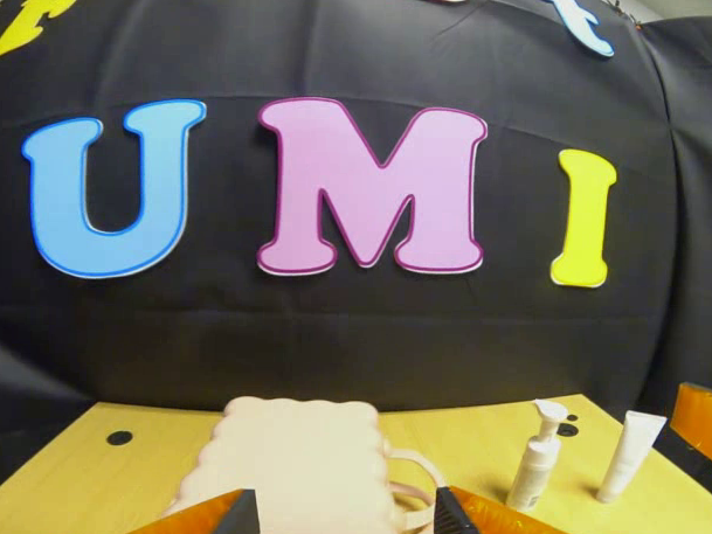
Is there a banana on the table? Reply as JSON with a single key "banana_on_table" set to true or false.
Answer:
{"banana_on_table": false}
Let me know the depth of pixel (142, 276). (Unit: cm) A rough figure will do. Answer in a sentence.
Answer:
That's 54 cm.
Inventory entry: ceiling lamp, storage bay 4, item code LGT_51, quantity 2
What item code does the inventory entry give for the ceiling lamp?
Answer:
LGT_51
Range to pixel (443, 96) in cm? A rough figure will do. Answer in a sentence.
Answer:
It's 58 cm away.
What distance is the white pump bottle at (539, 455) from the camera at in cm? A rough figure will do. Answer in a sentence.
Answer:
It's roughly 36 cm from the lens.
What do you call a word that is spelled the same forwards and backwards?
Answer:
A palindrome
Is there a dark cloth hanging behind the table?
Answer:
Yes, there is.
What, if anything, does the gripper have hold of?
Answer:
The gripper does not appear to be holding anything.
